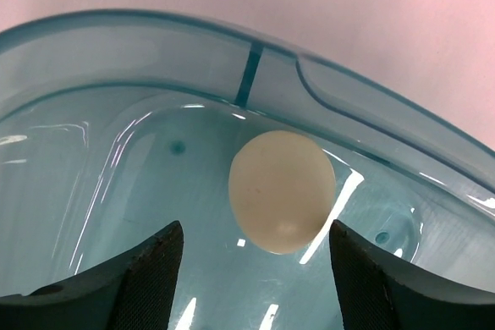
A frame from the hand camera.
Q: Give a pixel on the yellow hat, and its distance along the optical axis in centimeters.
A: I can't find the yellow hat in this picture.
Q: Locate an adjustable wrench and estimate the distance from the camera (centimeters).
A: I don't see any adjustable wrench in this image.
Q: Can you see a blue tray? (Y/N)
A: Y.
